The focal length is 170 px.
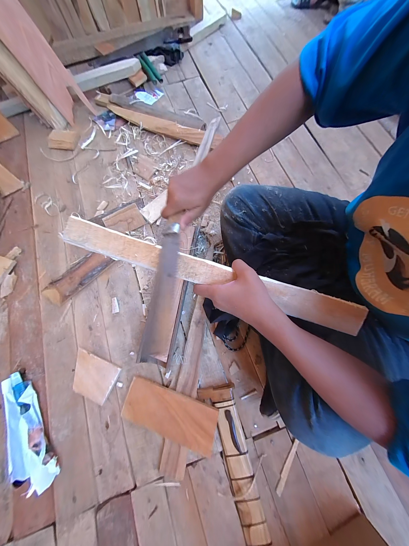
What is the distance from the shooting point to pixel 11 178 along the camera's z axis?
0.655 meters

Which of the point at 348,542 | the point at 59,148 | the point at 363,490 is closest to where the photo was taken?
the point at 348,542

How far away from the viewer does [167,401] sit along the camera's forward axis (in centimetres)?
44.1

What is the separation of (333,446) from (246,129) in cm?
49.3

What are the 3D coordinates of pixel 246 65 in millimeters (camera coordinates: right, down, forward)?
(198, -982, 827)

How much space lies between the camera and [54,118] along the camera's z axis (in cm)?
74.8

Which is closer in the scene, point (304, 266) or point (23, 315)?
point (304, 266)

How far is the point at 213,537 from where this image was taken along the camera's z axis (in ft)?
1.294

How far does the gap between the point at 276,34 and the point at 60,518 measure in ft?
6.407

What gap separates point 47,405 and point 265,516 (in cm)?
59.3

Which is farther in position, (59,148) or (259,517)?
(59,148)

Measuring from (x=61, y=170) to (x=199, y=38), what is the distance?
95.0 centimetres

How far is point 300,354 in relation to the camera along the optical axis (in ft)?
0.784

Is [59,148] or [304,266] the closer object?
[304,266]

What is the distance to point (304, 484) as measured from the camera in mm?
412

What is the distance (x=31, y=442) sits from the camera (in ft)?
1.346

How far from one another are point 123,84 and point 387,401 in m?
1.315

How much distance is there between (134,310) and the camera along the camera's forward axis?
0.537m

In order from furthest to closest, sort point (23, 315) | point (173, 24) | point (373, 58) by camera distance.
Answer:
point (173, 24) → point (23, 315) → point (373, 58)

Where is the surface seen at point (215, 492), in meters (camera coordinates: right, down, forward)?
(0.025, 0.524, 0.417)

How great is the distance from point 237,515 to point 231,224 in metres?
0.681

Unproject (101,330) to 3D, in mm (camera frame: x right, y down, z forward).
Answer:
(-310, 174, 526)

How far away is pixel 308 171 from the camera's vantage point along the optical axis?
66.3 centimetres
